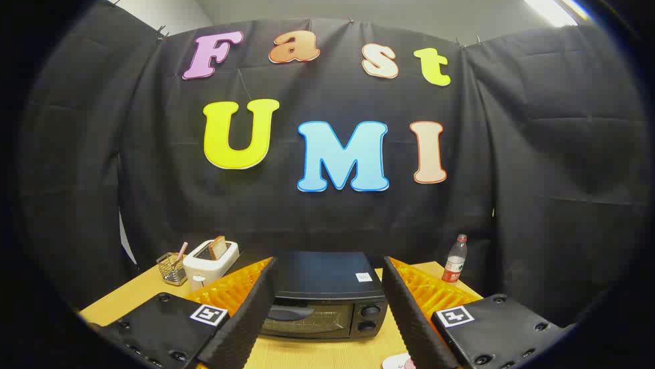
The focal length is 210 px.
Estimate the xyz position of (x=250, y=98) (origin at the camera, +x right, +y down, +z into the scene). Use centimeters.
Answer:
(-31.8, -39.0, 75.8)

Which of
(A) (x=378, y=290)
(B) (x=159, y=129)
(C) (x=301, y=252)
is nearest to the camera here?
(A) (x=378, y=290)

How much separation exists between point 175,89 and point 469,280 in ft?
5.72

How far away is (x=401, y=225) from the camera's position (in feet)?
2.69

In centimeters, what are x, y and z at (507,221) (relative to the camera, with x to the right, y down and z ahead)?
(73.3, 19.0, 63.2)

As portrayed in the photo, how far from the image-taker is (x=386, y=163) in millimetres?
810

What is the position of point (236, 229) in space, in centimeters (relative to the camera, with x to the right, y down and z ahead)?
(-34.8, 19.9, 75.4)

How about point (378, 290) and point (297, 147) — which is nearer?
point (378, 290)

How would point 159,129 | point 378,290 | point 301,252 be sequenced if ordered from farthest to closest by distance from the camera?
1. point 159,129
2. point 301,252
3. point 378,290

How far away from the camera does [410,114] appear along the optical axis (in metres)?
0.82

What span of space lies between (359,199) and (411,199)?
220 mm

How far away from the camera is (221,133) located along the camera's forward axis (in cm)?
74.4

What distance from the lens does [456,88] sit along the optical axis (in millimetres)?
817

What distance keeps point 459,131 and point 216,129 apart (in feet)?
3.43

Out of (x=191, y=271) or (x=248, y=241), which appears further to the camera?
(x=248, y=241)

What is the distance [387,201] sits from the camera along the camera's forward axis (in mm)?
813

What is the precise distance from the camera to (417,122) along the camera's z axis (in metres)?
0.81

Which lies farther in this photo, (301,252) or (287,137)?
(287,137)

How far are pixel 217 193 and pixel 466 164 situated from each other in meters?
1.04

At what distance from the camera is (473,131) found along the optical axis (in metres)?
0.77

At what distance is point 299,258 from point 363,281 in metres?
0.18

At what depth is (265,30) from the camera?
755mm

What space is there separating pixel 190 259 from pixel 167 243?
424 mm
